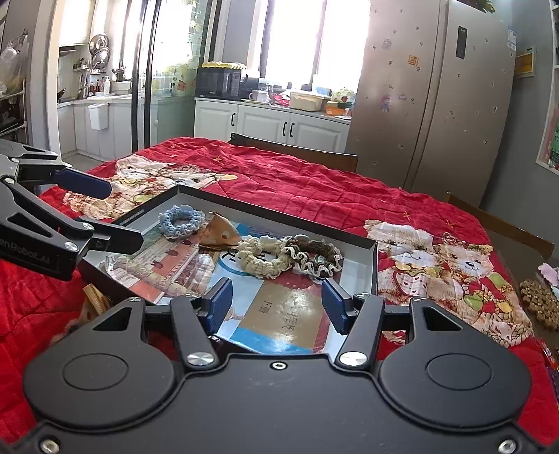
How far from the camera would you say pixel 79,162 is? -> It's roughly 253.3cm from the lens.
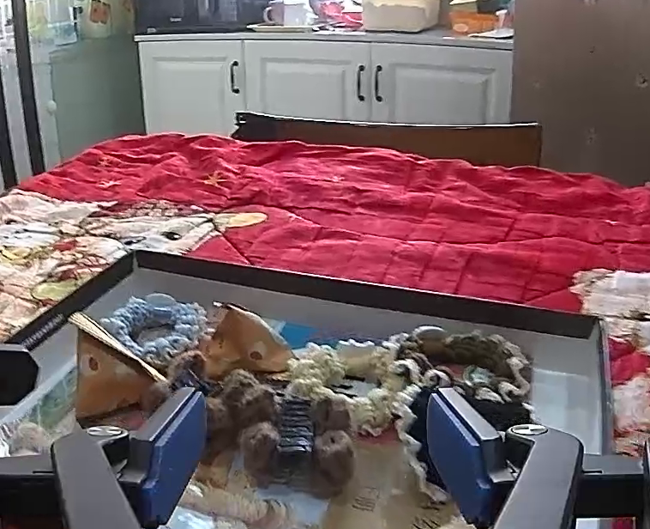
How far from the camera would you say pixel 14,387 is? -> It's roughly 16.9cm from the lens.
